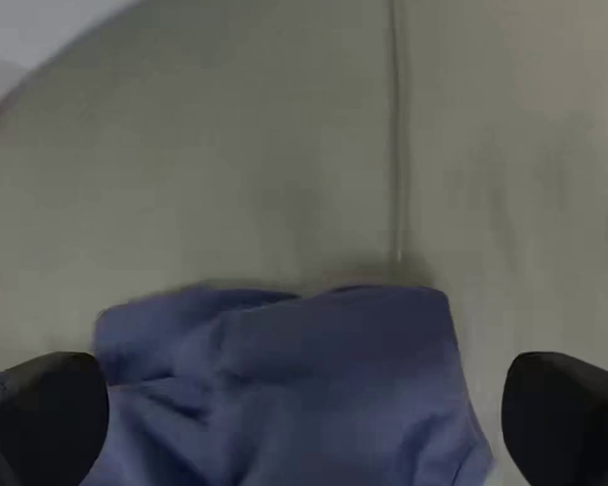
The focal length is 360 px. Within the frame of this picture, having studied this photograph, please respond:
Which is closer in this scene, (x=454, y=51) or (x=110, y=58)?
(x=454, y=51)

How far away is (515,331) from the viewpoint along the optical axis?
160mm

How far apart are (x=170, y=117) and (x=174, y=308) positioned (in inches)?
7.67

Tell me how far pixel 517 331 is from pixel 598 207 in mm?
88

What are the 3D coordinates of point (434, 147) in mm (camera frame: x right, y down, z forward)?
(83, -59, 210)

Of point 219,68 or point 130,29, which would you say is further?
point 130,29

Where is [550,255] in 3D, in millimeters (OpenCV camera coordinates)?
(132, 11, 165)

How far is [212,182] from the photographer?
0.866 feet

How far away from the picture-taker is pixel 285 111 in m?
0.26

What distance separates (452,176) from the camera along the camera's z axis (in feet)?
0.66

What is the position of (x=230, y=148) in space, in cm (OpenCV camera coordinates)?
(-5.8, -7.4, 27.1)

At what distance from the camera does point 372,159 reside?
0.22 metres

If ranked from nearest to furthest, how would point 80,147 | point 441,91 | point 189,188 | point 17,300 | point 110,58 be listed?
point 441,91 < point 189,188 < point 17,300 < point 80,147 < point 110,58

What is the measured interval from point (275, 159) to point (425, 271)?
130 millimetres

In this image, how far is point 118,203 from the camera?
29.7cm

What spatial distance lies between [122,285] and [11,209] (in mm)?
307

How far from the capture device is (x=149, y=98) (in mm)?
345

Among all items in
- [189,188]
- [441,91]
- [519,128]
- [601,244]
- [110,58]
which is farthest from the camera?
[110,58]

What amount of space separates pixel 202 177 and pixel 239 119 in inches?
2.29

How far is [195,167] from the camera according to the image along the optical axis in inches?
10.89

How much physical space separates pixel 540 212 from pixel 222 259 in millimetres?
200

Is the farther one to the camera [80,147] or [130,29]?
[130,29]

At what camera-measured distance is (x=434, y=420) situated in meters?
0.14
